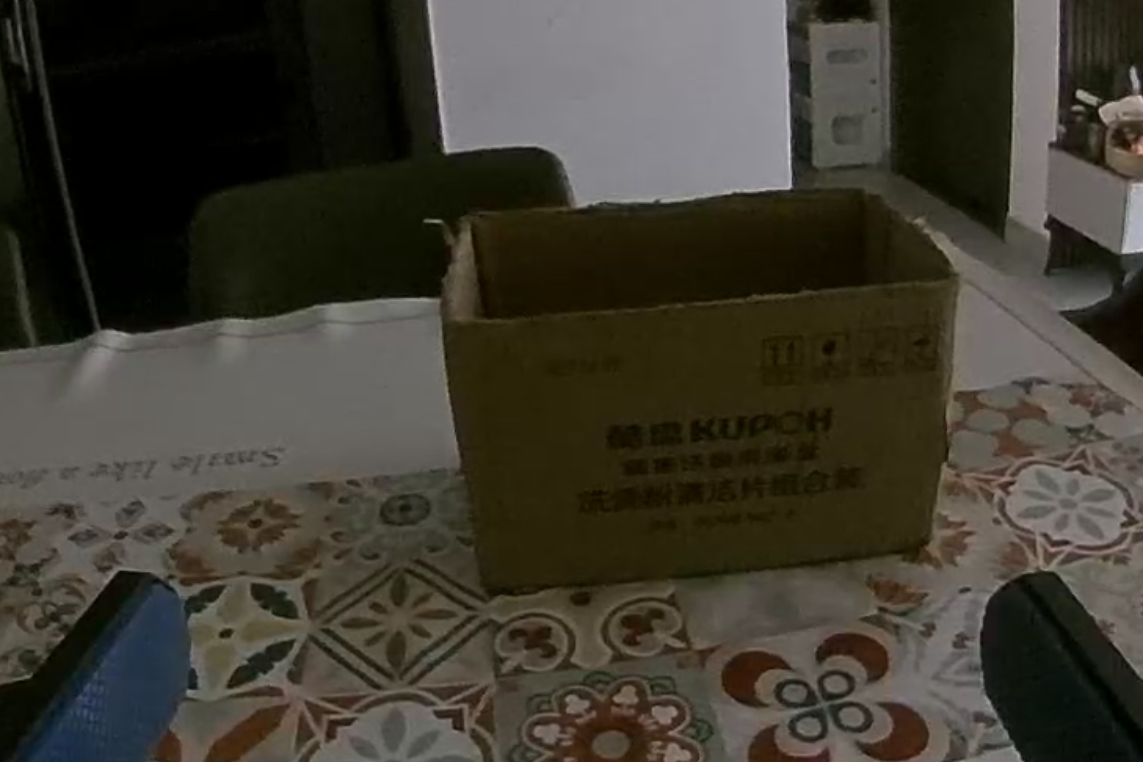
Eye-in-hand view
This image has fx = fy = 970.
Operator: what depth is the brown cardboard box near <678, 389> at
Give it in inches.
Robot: 16.4 in
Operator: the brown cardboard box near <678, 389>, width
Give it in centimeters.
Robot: 22.5 cm
